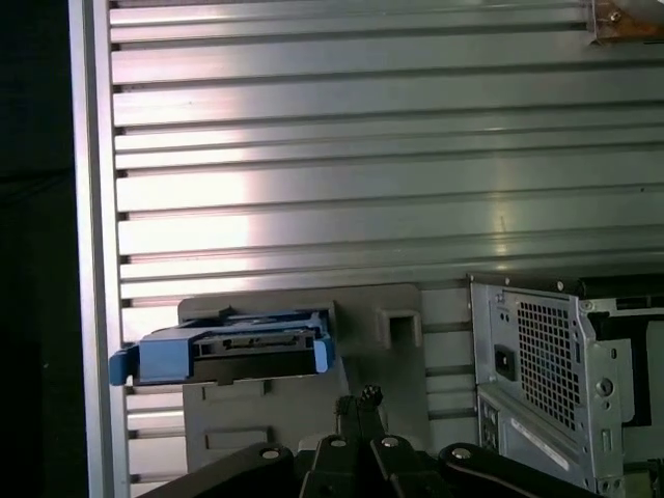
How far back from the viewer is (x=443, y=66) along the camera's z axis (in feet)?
1.258

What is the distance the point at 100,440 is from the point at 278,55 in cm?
38.8

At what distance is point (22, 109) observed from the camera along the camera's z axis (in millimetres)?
1197

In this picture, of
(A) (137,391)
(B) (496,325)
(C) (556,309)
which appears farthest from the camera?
(A) (137,391)

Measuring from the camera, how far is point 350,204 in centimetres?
37.9

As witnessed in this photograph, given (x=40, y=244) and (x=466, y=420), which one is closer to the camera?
(x=466, y=420)

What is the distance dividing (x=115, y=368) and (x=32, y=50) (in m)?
1.435

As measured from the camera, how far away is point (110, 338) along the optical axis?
372 millimetres

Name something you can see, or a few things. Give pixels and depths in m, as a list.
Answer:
- disk (223, 354): 0.220 m

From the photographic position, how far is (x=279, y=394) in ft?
1.186

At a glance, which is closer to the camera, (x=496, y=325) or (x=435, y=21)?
(x=496, y=325)

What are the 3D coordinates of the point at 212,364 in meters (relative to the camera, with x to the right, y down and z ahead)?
(-0.063, 0.059, 0.220)

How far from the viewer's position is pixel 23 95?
1.201m

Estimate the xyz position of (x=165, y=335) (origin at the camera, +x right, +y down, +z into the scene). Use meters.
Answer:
(-0.095, 0.046, 0.235)

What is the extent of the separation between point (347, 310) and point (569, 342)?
0.181m

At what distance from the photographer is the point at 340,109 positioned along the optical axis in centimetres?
38.1

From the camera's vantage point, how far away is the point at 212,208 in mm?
378

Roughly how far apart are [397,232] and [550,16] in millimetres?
253
